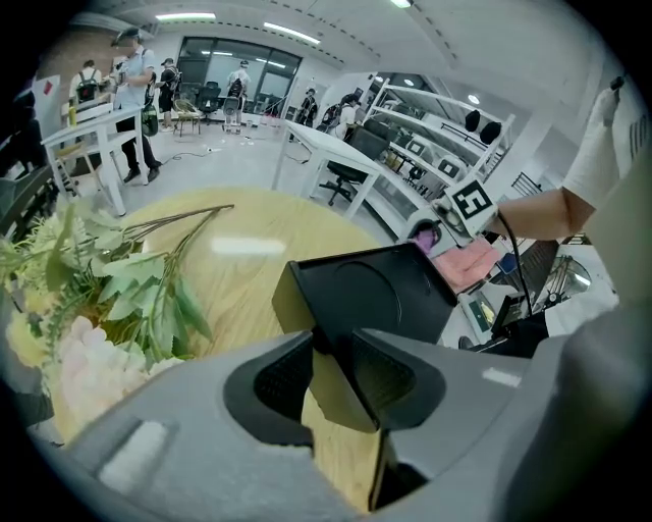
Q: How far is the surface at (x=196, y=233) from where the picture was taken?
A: About 0.18 m.
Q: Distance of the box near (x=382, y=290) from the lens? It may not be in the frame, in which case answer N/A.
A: About 0.17 m.
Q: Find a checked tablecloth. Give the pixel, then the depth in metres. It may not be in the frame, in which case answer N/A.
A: N/A
